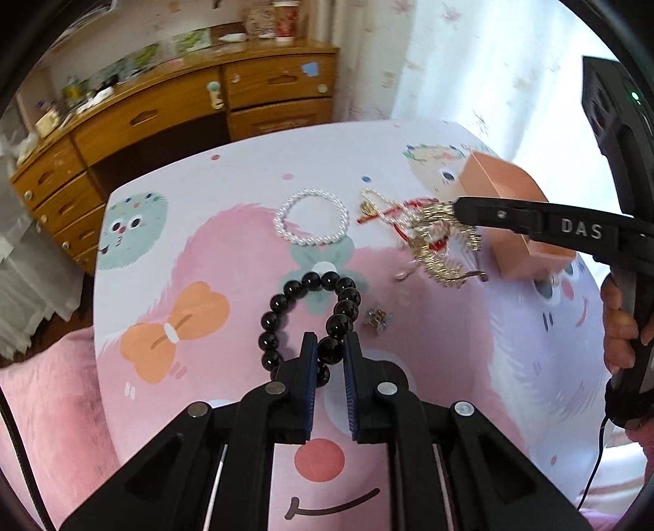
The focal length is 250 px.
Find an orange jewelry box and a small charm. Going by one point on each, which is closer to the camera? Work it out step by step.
Orange jewelry box: pixel (487, 176), depth ≈ 24.0 cm
Small charm: pixel (378, 317), depth ≈ 19.6 cm
Comparison: 19.6 < 24.0
Answer: small charm
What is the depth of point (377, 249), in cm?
22.9
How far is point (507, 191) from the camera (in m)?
0.306
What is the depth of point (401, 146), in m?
0.327
